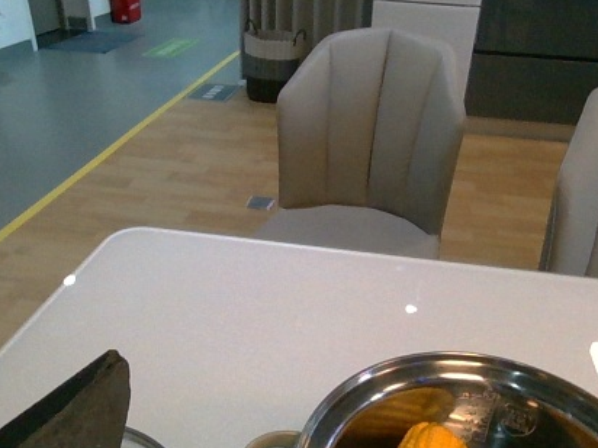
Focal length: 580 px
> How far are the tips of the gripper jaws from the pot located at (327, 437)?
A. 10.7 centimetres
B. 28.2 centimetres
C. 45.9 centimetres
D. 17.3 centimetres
B
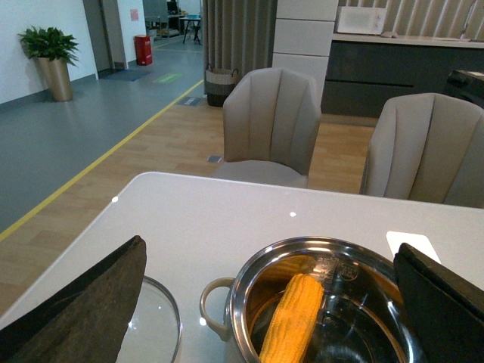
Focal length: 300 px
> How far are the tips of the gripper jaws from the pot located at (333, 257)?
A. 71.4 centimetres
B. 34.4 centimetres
B
